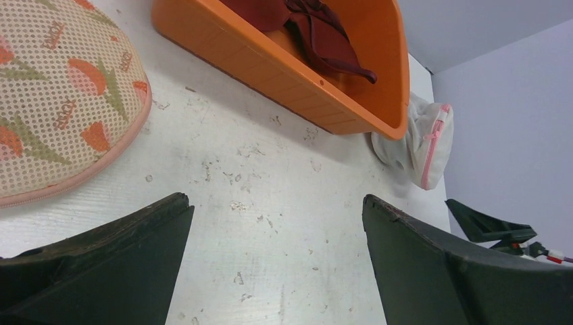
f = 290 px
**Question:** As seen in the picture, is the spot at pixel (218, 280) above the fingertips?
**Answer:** No.

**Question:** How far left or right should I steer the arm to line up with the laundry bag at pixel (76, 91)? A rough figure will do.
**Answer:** Left by 14 centimeters.

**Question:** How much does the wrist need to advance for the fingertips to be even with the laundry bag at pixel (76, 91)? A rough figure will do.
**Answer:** Approx. 9 centimeters.

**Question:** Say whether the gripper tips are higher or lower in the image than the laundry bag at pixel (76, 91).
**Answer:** Lower.

